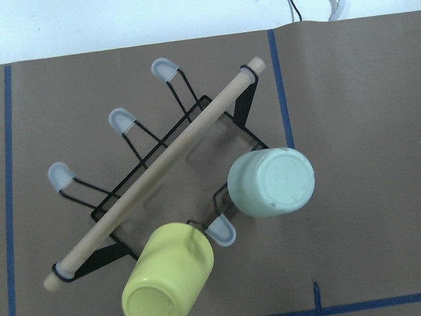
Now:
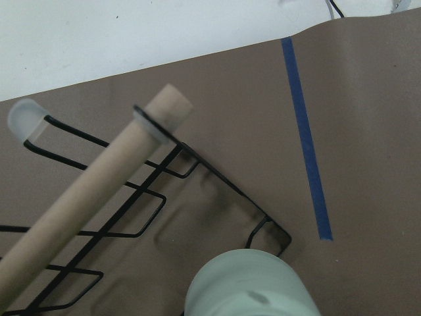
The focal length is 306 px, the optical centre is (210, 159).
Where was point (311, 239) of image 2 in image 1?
hidden
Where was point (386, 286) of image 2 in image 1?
[327, 212]
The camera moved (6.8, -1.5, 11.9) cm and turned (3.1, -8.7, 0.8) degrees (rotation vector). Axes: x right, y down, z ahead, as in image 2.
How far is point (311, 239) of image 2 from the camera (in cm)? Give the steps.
Match in image 1: hidden, so can't triangulate
Estimated depth ≈ 25.5 cm
